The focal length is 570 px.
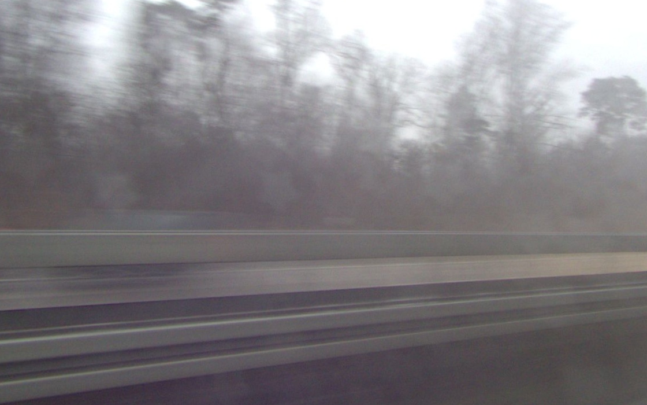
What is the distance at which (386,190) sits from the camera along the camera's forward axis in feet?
131

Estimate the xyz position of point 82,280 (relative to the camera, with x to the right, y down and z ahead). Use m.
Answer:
(-1.36, 0.42, 3.09)

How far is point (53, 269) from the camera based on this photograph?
119 inches

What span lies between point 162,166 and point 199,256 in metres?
33.4

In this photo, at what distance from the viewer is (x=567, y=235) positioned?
5.79m

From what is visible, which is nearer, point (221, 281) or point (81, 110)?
point (221, 281)

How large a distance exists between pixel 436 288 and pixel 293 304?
5.68 feet

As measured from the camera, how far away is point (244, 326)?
3.45 m

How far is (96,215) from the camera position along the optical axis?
126 inches

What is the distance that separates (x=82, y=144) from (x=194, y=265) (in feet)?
88.7

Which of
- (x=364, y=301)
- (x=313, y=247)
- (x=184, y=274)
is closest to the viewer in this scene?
(x=184, y=274)

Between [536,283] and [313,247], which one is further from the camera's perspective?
[536,283]

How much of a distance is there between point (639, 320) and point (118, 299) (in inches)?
206

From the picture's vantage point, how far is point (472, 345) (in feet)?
17.8

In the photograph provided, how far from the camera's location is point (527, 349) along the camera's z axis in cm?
555

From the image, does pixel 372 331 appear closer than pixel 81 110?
Yes

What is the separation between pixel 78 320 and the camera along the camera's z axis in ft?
11.7

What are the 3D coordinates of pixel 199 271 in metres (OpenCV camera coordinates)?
(-0.80, 0.42, 3.60)

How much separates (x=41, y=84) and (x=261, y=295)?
23.1 m

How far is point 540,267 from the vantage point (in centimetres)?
602

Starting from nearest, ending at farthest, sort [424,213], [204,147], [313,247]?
[313,247] < [204,147] < [424,213]

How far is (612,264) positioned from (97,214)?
17.4 ft

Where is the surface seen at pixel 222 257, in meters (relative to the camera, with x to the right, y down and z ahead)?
(-0.65, 0.34, 3.59)
